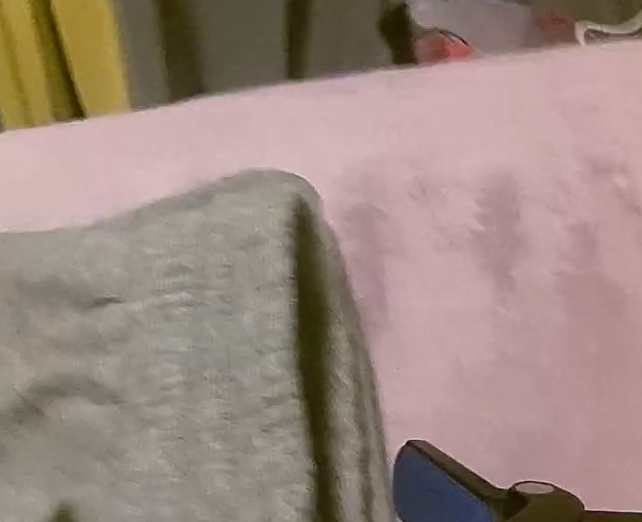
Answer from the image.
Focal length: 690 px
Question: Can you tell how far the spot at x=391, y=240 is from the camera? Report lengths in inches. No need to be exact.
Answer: About 13 inches.

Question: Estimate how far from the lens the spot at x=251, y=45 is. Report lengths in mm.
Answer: About 1163 millimeters.

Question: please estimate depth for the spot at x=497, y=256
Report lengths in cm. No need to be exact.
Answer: About 32 centimeters.

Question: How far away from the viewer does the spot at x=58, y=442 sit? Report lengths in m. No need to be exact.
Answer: About 0.20 meters.

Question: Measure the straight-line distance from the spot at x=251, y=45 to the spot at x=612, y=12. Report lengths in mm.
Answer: About 673 millimeters.

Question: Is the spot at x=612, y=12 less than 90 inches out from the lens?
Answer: Yes.

